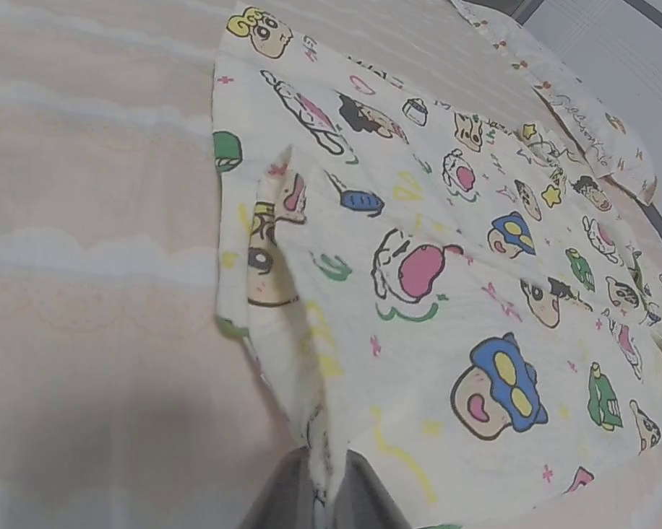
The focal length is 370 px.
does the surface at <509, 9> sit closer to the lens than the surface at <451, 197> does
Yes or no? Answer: No.
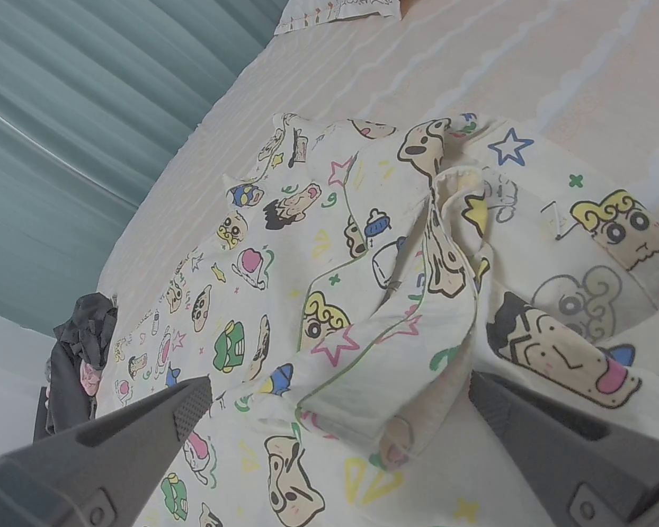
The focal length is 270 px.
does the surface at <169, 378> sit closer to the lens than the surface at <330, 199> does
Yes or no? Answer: No.
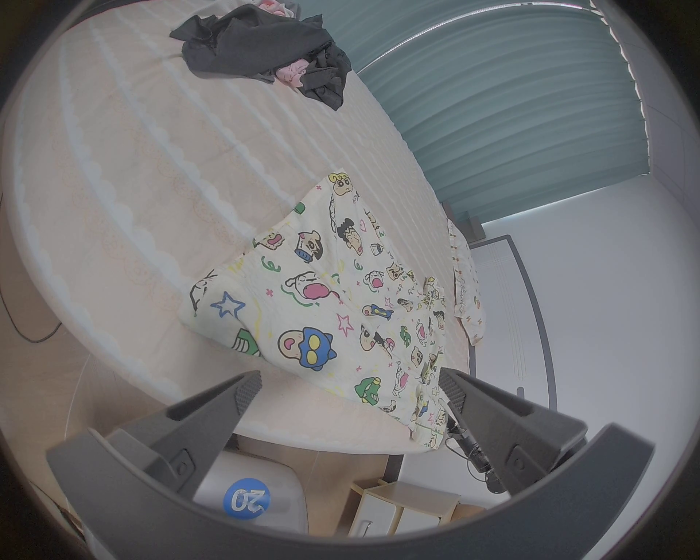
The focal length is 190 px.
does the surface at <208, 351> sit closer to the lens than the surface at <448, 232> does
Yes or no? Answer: Yes.
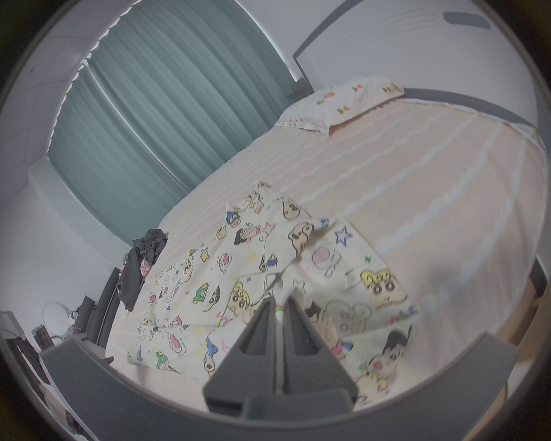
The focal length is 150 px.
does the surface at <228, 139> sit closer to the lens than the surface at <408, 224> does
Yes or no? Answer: No.
